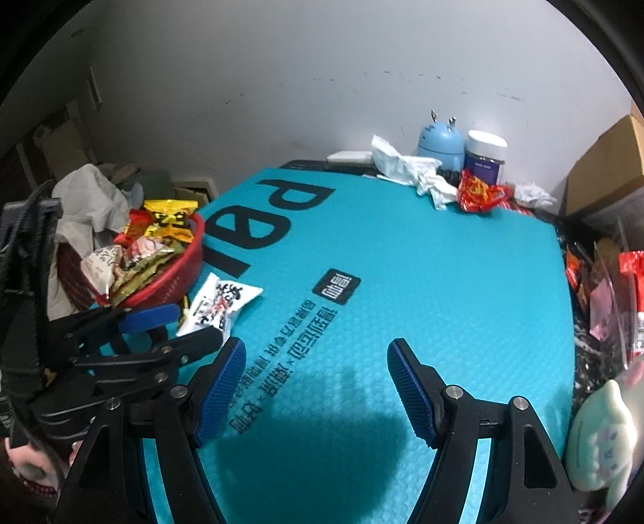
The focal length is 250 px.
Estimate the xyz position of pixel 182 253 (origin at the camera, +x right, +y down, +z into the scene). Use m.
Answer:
(-0.140, -0.023, 0.230)

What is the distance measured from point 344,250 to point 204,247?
0.674 feet

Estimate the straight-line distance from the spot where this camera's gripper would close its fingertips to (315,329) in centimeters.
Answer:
8.7

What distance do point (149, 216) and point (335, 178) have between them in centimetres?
31.3

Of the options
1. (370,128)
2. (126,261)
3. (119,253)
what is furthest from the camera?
(370,128)

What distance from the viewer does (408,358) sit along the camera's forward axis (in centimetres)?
9.6

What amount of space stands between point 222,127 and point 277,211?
0.499 metres

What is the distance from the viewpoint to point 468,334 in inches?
7.11

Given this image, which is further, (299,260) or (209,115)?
(209,115)

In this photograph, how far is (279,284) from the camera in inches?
10.28

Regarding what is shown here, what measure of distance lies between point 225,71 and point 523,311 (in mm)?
795

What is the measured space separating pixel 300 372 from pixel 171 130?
1068 millimetres

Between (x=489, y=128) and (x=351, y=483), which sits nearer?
(x=351, y=483)

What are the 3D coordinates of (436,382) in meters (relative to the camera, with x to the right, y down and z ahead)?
(0.045, 0.040, 0.079)

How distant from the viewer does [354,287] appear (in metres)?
0.241

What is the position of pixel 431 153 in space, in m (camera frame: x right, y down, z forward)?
(0.180, -0.192, 0.327)

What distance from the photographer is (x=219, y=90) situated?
20.74 inches

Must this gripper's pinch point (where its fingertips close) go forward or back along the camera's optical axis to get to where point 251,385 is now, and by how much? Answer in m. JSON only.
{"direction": "forward", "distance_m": 0.057}

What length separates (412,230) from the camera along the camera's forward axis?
0.287 meters

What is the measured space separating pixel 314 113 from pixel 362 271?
1.340 feet

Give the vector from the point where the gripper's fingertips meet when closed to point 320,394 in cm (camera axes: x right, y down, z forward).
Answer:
(0.2, 5.3, 4.4)

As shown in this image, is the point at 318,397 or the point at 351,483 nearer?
the point at 351,483

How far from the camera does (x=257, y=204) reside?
39.8 centimetres

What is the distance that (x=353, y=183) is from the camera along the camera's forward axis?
15.54 inches

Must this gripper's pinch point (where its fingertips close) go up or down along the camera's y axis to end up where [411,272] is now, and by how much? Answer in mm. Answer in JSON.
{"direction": "up", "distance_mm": 40}

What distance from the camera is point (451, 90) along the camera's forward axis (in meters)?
0.282

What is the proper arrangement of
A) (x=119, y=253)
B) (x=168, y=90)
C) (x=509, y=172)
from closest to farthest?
(x=119, y=253), (x=509, y=172), (x=168, y=90)
